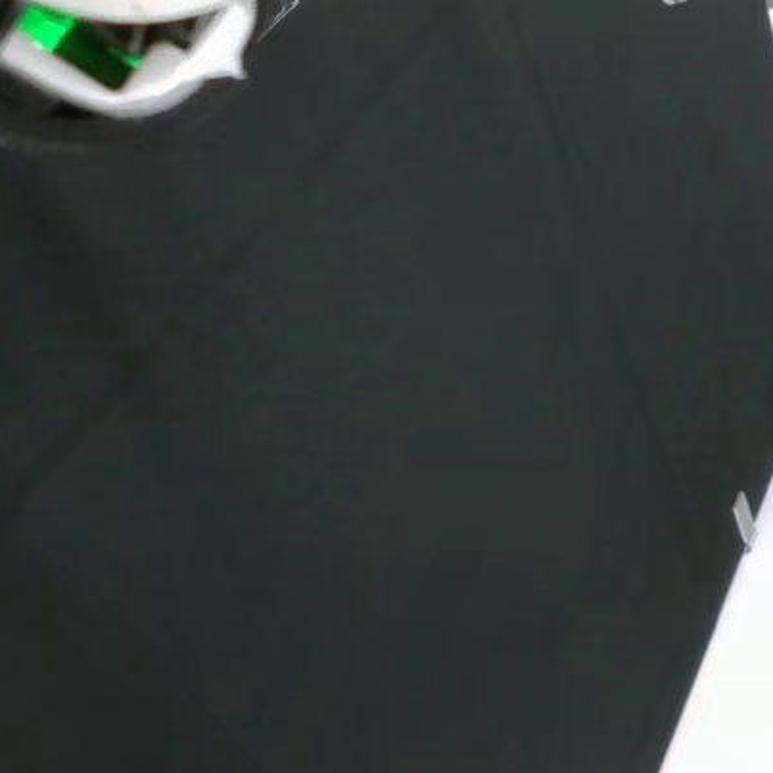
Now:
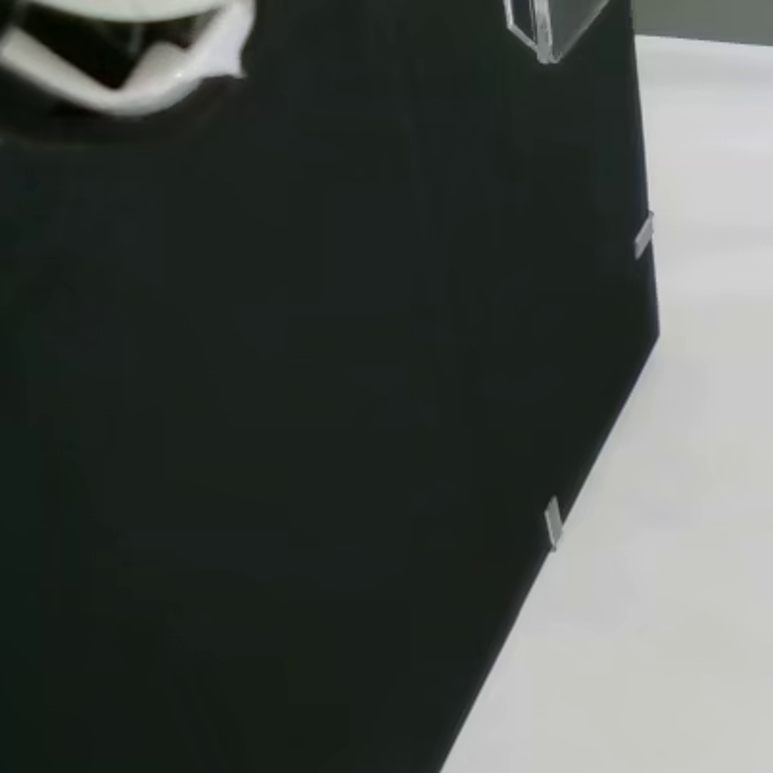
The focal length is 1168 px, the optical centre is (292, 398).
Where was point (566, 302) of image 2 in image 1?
[728, 284]
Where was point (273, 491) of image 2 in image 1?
[433, 506]
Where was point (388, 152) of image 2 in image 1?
[514, 146]
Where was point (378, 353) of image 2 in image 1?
[528, 354]
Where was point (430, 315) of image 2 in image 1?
[579, 310]
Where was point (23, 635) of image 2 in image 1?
[192, 669]
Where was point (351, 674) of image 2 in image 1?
[541, 693]
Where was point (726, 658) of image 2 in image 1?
out of view
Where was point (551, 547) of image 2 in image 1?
[745, 547]
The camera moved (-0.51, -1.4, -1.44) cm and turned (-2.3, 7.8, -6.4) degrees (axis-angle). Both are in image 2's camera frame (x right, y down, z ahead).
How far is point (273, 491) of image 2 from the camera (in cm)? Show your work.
In image 1: (433, 506)
Lens distortion: small
Corrected for the turn = (433, 506) rotated by (2.3, -7.8, 6.4) degrees = (263, 464)
Disparity in y = 464 - 491 = -27 px
Pixels from centre = 464 - 398 = 66 px
Depth = (focal length * move down - pixels from centre * move ahead) / disparity = (1168 * (-1.4) - 66 * (-1.44)) / (-27) = (-1635.2 - (-95.04)) / (-27) = -1540.16 / (-27) = 57.0 cm
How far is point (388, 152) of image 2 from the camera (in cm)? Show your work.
In image 1: (514, 146)
Lens distortion: small
Corrected for the turn = (514, 146) rotated by (2.3, -7.8, 6.4) degrees = (383, 119)
Disparity in y = 119 - 152 = -33 px
Pixels from centre = 119 - 398 = -279 px
Depth = (focal length * move down - pixels from centre * move ahead) / disparity = (1168 * (-1.4) - (-279) * (-1.44)) / (-33) = (-1635.2 - 401.76) / (-33) = -2036.96 / (-33) = 61.7 cm
